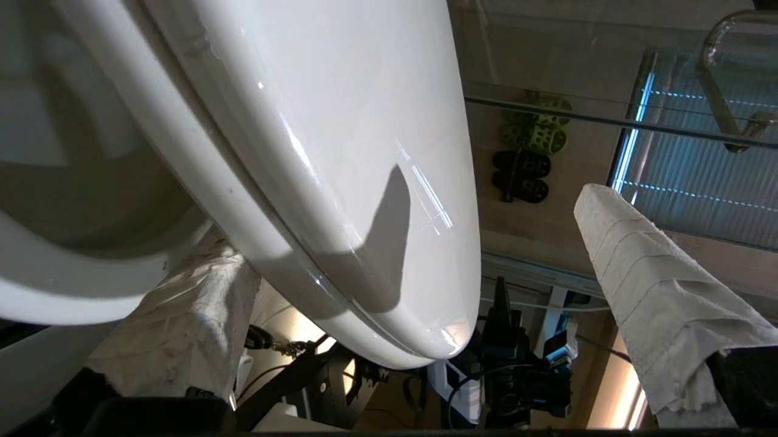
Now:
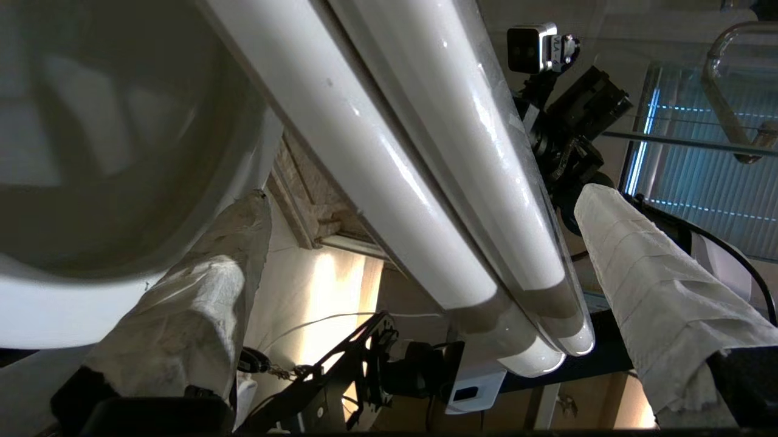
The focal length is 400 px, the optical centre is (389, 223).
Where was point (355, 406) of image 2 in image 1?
[354, 382]
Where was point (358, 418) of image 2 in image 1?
[357, 392]
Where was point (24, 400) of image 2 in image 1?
[35, 374]
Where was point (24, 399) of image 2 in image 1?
[35, 373]
